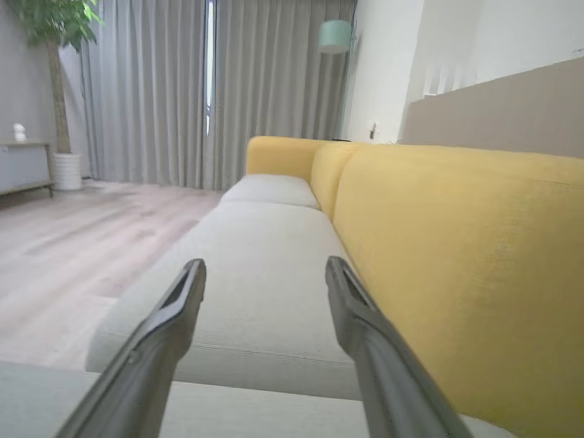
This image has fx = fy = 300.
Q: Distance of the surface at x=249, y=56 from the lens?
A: Estimated at 3216 mm.
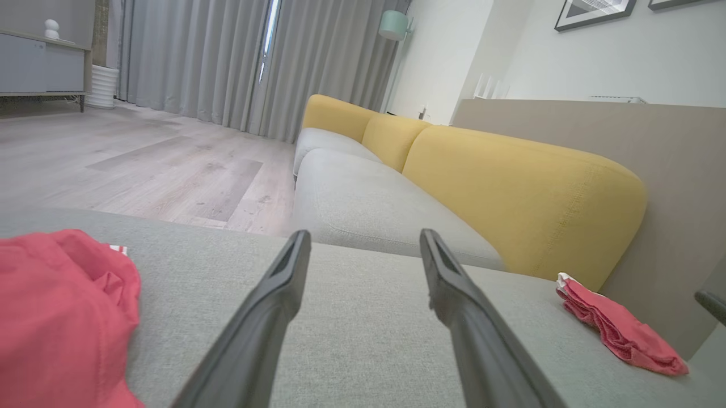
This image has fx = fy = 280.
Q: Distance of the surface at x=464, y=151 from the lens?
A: Estimated at 1168 mm.
